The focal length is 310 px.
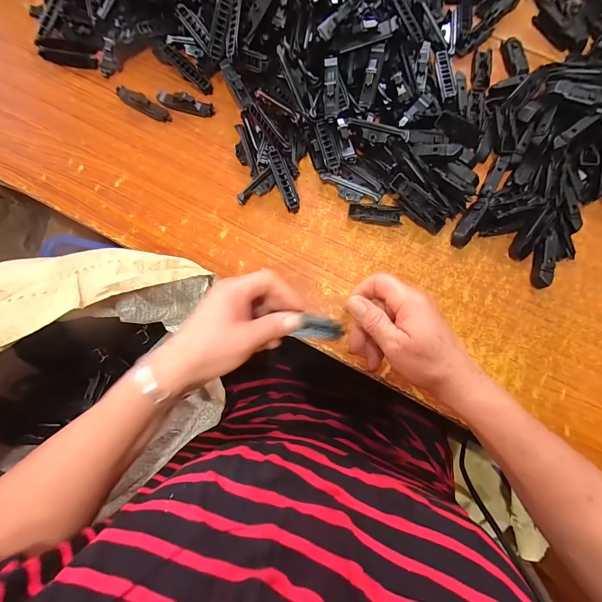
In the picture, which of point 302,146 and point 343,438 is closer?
point 343,438

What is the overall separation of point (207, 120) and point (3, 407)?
19.59 inches

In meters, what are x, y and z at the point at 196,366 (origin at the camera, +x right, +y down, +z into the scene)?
(-0.082, 0.052, 0.245)

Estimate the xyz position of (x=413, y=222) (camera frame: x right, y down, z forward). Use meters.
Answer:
(0.143, -0.100, 0.396)

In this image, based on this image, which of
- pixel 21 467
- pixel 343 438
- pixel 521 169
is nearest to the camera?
pixel 21 467

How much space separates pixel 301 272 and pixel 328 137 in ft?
0.57

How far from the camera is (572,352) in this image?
361 mm

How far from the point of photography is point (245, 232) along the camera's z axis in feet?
1.31

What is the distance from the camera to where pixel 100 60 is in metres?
0.43

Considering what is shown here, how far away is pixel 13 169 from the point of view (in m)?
0.41

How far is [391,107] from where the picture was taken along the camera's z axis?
1.265ft

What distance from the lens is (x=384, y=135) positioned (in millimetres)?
373

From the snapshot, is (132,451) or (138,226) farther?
(138,226)

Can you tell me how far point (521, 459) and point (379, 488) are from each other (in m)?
0.11

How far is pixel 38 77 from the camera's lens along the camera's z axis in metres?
0.43

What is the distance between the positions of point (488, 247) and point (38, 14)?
0.70 meters

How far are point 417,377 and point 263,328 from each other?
0.14m

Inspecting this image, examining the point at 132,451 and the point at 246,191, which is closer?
the point at 132,451

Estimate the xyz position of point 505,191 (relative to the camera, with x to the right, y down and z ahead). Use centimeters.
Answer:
(25.7, -13.7, 39.1)

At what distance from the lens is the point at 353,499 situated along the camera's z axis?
0.22 m

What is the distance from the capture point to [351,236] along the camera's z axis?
0.40 meters

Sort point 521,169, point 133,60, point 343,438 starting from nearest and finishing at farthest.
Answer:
point 343,438
point 521,169
point 133,60

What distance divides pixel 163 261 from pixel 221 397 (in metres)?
0.17
